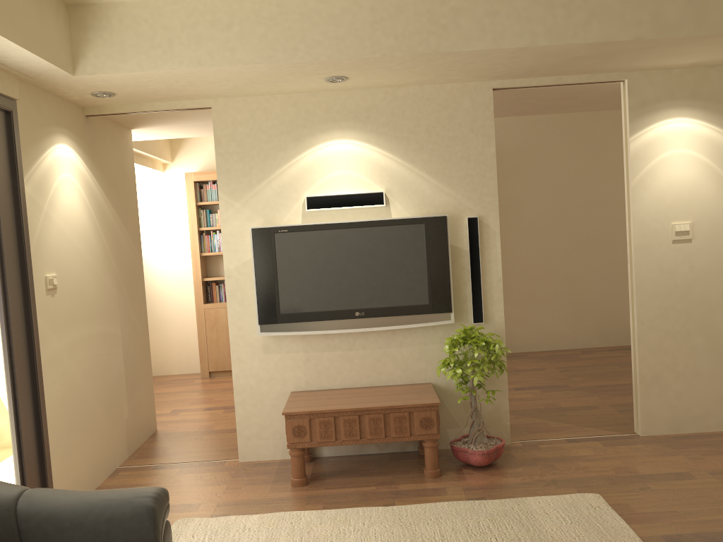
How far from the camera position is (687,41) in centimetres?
371

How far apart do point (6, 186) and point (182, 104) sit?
1381 millimetres

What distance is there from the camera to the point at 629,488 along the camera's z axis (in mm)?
3673

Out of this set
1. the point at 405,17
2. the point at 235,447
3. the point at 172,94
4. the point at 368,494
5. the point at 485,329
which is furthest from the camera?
the point at 235,447

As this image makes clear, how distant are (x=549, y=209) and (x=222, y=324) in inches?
165

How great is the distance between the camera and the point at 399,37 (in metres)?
3.59

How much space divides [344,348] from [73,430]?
1834mm

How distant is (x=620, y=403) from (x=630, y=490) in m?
1.84

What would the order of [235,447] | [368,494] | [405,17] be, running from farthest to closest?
1. [235,447]
2. [368,494]
3. [405,17]

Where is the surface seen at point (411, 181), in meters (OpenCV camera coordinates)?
(0.36, -0.64, 4.42)

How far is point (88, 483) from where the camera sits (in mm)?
4103

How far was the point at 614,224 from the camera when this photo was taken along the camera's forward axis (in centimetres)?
768

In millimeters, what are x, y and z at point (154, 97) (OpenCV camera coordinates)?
(-1402, -1173, 4236)

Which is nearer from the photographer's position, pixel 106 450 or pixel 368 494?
pixel 368 494

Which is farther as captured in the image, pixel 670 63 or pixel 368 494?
pixel 670 63

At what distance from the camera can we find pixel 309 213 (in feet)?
14.5

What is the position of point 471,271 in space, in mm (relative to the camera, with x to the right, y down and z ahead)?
(775, 2, 4421)

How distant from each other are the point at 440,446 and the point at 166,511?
2.49 metres

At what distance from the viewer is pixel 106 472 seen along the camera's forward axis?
4.39m

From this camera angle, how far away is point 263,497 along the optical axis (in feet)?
12.7

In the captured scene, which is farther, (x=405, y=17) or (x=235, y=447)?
(x=235, y=447)

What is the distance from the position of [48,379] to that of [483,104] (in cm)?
332

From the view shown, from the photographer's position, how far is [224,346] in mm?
7451
